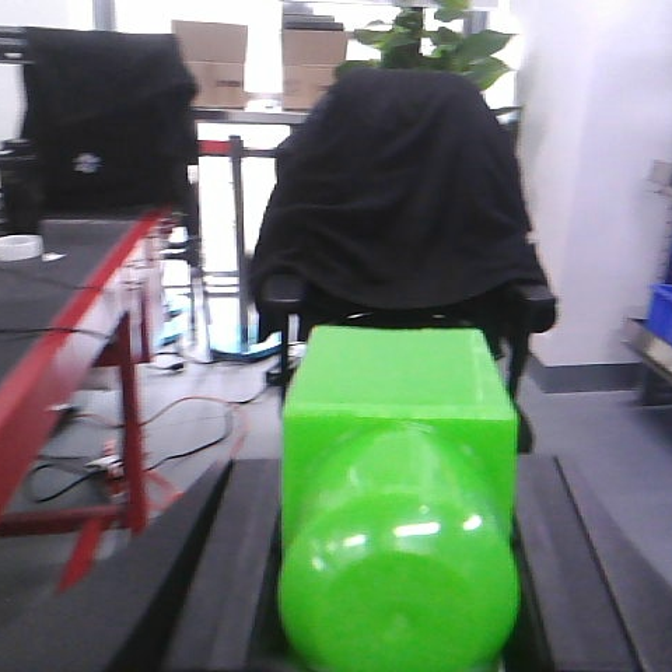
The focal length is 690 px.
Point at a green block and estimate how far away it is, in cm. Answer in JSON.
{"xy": [399, 406], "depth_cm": 9.3}
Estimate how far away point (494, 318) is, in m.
1.671
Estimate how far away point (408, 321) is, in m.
1.590
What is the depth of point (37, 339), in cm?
99.1
